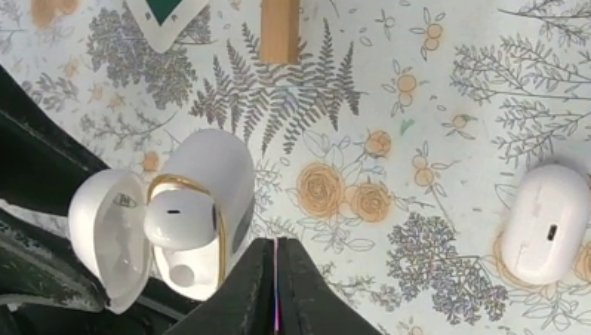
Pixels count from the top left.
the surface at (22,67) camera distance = 0.657 m
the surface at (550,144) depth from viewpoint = 0.367 m
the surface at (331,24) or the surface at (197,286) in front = the surface at (197,286)
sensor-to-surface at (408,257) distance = 0.422 m
